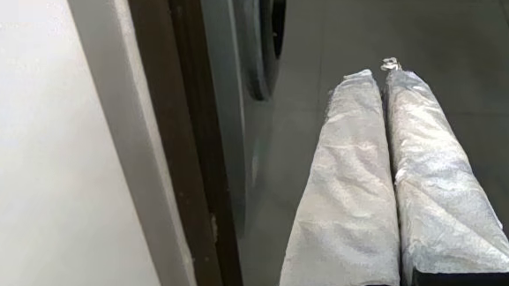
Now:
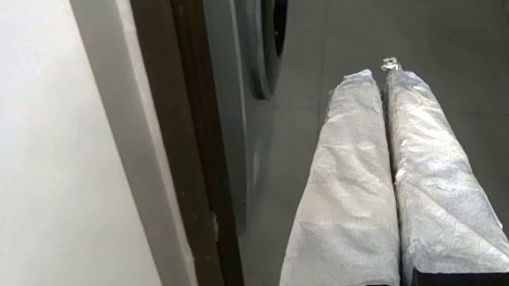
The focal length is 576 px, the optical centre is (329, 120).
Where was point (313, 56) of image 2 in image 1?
[312, 57]
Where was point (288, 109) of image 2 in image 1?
[287, 110]
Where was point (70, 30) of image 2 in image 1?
[68, 32]
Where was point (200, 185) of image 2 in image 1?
[199, 187]
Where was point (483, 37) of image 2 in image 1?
[482, 38]
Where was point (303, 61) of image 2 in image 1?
[302, 62]
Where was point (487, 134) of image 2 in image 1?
[485, 135]
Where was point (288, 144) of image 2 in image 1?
[286, 145]
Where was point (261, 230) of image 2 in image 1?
[260, 231]
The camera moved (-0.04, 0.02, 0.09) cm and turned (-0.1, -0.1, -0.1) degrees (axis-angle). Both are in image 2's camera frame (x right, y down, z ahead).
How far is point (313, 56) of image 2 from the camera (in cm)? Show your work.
In image 1: (312, 57)
Lens distortion: small
Without the rotation = (312, 57) rotated by (0.1, 0.1, 0.1) degrees = (313, 56)
Shift in x = 313 - 313 = 0 px, too small to triangulate
Estimated depth ≈ 175.5 cm
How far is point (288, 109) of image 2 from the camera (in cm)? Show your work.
In image 1: (287, 110)
Lens distortion: small
Without the rotation = (287, 110) rotated by (0.1, 0.1, 0.1) degrees = (288, 109)
Shift in x = 288 - 288 = 0 px, too small to triangulate
Estimated depth ≈ 159.4 cm
